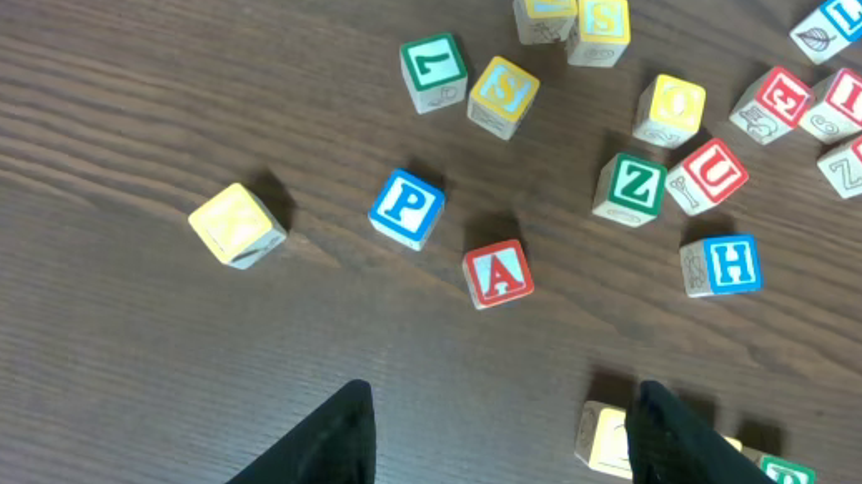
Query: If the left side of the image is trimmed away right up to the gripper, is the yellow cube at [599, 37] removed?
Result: no
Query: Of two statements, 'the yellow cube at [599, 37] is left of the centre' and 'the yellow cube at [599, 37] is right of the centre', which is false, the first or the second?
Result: the first
